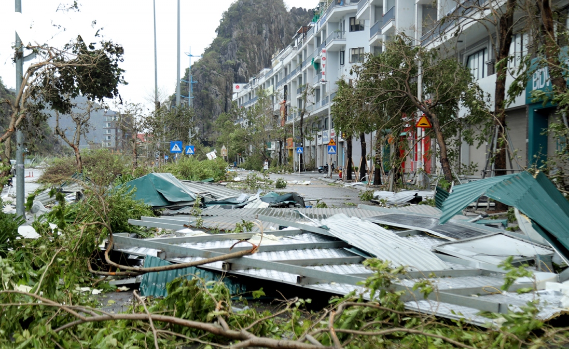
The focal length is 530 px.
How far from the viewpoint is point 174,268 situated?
5382 millimetres

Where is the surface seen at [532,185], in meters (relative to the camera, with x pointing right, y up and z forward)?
(2.90, -0.12, 6.14)

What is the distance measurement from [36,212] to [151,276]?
716 cm

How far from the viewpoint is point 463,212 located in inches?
475

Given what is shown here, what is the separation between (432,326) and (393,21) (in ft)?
104

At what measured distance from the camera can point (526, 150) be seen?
62.8 feet

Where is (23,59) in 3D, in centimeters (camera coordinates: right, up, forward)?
(-507, 222, 1045)

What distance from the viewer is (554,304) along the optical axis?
473cm

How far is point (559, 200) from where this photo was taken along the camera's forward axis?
6.34 metres

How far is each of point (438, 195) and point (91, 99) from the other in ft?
27.4

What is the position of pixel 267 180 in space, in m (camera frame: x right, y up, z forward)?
(-0.91, -0.35, 28.46)

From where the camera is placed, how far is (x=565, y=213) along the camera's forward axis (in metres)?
6.13

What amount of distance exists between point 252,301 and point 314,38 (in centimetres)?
6276

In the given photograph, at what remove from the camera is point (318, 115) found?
62900mm

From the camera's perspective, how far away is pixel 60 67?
437 inches

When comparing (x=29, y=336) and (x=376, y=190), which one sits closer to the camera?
(x=29, y=336)

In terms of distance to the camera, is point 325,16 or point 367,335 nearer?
point 367,335

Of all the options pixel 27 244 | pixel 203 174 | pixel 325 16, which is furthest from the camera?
pixel 325 16

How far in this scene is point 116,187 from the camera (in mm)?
10076

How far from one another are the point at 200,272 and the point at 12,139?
24.0 feet

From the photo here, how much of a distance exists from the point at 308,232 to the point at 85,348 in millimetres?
4513

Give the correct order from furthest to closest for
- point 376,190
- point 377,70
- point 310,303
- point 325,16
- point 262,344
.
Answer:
1. point 325,16
2. point 376,190
3. point 377,70
4. point 310,303
5. point 262,344

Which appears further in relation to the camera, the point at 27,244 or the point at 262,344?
the point at 27,244
